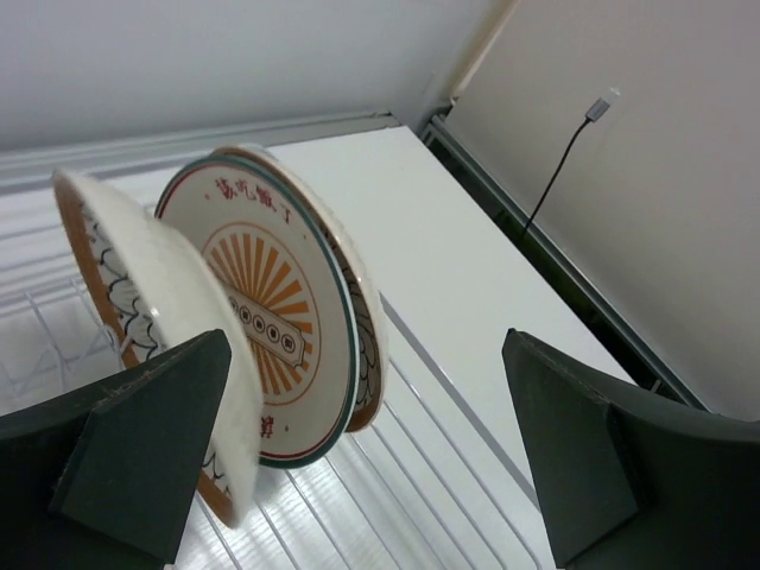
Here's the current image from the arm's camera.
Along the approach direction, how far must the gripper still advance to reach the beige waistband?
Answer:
Not visible.
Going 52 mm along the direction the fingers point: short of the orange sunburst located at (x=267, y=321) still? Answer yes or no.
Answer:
Yes.
